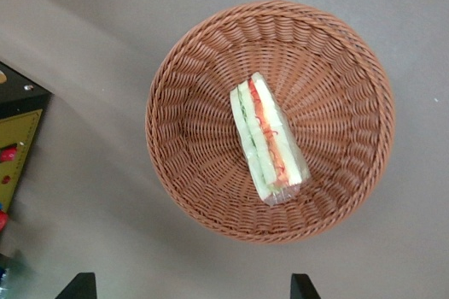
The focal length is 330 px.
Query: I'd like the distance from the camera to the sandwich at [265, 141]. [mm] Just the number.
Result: 356
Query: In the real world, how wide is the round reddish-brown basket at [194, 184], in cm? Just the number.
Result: 29.0
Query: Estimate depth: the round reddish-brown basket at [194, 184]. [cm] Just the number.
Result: 46.1
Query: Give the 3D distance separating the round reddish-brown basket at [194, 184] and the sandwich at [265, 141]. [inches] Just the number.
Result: 5.7
